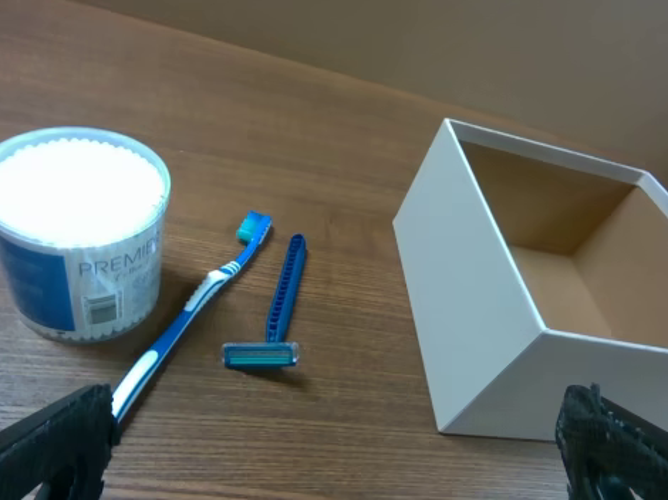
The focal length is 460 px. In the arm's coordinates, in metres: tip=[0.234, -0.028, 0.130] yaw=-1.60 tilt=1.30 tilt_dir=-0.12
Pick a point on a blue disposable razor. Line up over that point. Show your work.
Blue disposable razor: pixel (282, 301)
Where the gripper would land: below the picture
Error right in the picture ≈ 0.005 m
Error up in the picture ≈ 0.143 m
Picture right, in the arm's axes = (cos(yaw), sin(yaw)) = (cos(-1.60), sin(-1.60)) = (-0.029, -1.000)
Picture up, in the arm's axes = (-sin(yaw), cos(yaw)) = (1.000, -0.029)
Move = error right · picture right + error up · picture up = 0.005 · (-0.029, -1.000) + 0.143 · (1.000, -0.029) = (0.143, -0.009) m
Target = tip + move = (0.234, -0.028) + (0.143, -0.009) = (0.377, -0.037) m
Length of the move = √(0.143² + (-0.009)²) = 0.143 m
Lined up before the move (within 0.02 m)? 0.143 ≥ 0.02, so no
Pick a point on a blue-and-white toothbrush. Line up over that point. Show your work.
Blue-and-white toothbrush: pixel (188, 313)
Where the gripper would land: below the picture
Error right in the picture ≈ -0.049 m
Error up in the picture ≈ 0.120 m
Picture right, in the arm's axes = (cos(yaw), sin(yaw)) = (cos(-1.60), sin(-1.60)) = (-0.029, -1.000)
Picture up, in the arm's axes = (-sin(yaw), cos(yaw)) = (1.000, -0.029)
Move = error right · picture right + error up · picture up = -0.049 · (-0.029, -1.000) + 0.120 · (1.000, -0.029) = (0.121, 0.046) m
Target = tip + move = (0.234, -0.028) + (0.121, 0.046) = (0.355, 0.018) m
Length of the move = √(0.121² + 0.046²) = 0.129 m
Lined up before the move (within 0.02 m)? 0.129 ≥ 0.02, so no
